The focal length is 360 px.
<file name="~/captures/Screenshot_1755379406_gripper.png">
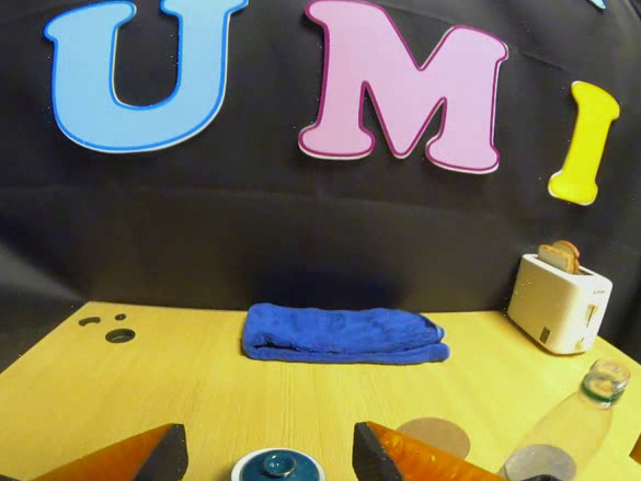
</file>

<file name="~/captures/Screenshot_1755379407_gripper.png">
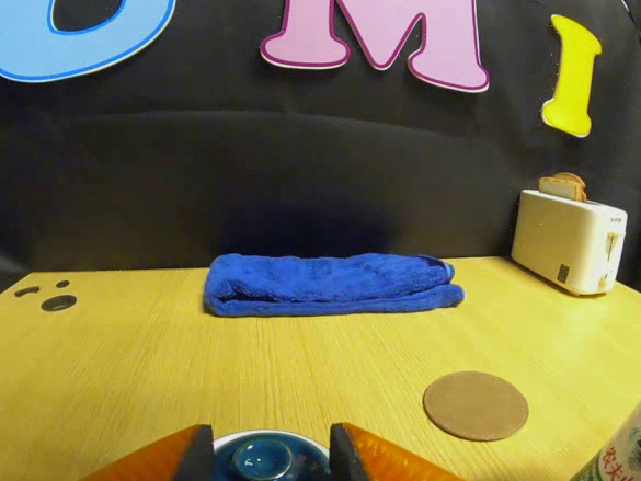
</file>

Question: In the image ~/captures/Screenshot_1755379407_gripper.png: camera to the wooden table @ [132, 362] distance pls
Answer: 29.9 cm

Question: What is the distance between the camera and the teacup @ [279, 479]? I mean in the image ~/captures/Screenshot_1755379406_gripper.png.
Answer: 22.6 cm

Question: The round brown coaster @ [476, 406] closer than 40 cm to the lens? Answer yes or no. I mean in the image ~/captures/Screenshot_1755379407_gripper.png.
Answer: yes

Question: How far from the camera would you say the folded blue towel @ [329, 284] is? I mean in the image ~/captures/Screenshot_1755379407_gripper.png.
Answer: 49.1 cm

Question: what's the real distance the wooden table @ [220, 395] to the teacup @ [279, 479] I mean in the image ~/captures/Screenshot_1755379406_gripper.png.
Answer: 22.2 cm

